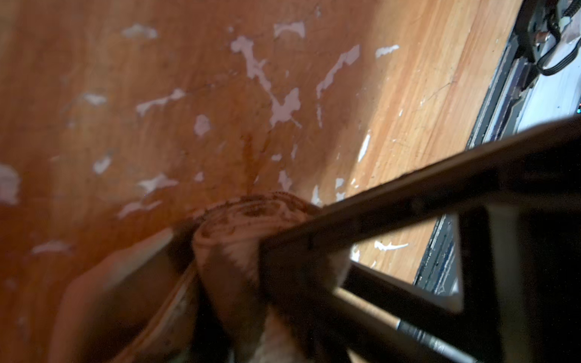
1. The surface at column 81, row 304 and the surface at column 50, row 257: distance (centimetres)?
About 1.6 cm.
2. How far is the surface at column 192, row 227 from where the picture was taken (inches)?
About 3.5 in.
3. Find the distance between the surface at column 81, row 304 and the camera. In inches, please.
About 2.8 in.
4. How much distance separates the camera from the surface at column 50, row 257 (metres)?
About 0.065 m.
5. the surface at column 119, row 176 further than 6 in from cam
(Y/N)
N.
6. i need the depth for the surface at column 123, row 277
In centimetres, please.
About 7.6 cm.
